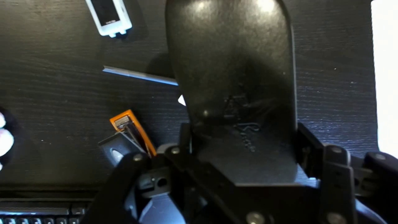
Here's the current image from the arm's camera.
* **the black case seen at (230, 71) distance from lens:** 13.4 centimeters
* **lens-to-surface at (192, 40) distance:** 13.0 centimeters
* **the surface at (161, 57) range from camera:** 32.6 centimeters
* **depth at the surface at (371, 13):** 32.3 centimeters
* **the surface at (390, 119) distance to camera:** 38.0 centimeters
